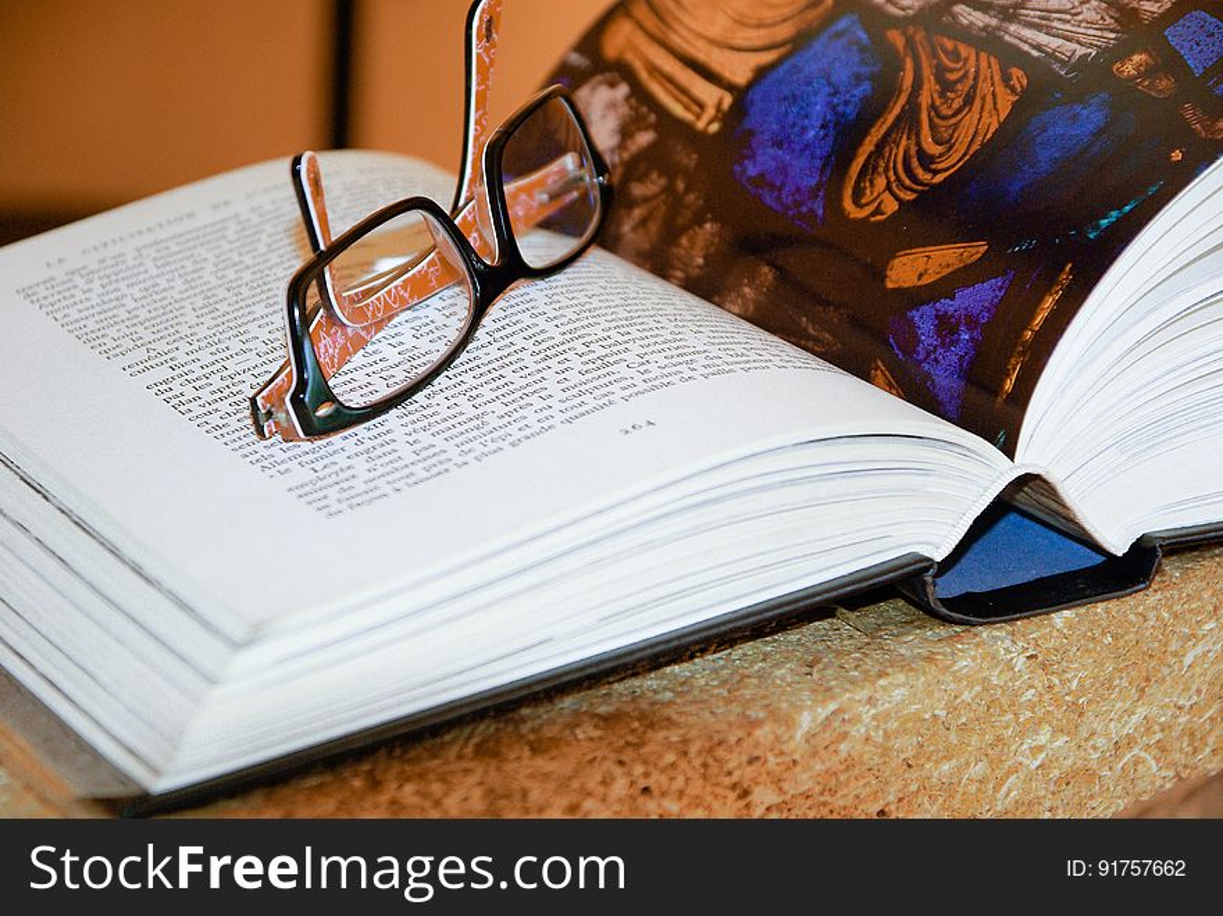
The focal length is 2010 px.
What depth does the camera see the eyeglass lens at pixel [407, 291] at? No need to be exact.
14 inches
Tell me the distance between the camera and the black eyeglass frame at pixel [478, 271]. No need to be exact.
14 inches
